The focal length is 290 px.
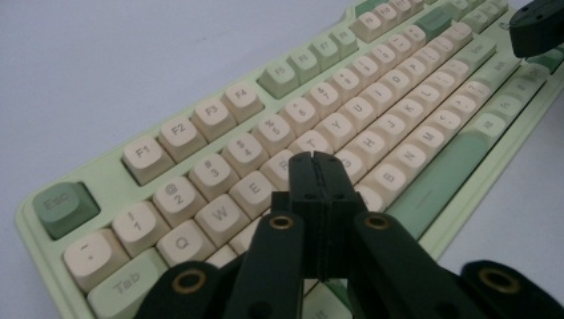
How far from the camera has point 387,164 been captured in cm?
14.5

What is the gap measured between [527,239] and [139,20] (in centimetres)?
32.6

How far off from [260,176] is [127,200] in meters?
0.061

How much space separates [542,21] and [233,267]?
0.194 m

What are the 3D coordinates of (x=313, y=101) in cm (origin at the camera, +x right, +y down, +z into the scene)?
(1.7, -3.3, 16.2)

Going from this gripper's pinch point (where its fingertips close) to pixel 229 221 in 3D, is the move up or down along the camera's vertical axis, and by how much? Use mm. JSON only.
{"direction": "down", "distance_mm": 19}

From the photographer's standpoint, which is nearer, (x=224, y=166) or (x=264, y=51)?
(x=224, y=166)

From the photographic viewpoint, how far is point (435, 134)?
0.512 feet

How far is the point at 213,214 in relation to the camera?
0.406 ft

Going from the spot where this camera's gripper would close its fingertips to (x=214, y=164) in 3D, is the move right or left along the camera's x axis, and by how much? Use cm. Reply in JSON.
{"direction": "left", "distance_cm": 4.1}

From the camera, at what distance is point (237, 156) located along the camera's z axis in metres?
0.137

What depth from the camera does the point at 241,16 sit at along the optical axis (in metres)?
0.266

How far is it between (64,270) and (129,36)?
20.2 cm

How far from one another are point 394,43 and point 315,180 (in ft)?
0.500

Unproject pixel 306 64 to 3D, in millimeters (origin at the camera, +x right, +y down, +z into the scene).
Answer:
(15, -57, 173)

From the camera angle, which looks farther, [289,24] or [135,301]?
[289,24]

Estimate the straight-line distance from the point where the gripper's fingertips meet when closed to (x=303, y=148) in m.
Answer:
0.035

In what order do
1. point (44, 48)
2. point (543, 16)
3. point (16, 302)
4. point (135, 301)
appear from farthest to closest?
1. point (44, 48)
2. point (543, 16)
3. point (16, 302)
4. point (135, 301)

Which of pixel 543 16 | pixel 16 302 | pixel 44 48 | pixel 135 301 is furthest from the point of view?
pixel 44 48

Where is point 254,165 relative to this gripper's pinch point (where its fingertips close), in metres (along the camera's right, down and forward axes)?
(-0.023, -0.005, 0.026)

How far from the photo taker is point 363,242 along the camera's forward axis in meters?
0.063

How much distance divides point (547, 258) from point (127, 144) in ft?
0.737

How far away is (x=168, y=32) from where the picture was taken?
248 millimetres

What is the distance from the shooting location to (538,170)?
0.181 meters

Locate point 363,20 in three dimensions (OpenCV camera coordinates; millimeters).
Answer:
(57, -97, 200)

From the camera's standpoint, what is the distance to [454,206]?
139 mm

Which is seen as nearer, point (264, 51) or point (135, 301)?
point (135, 301)
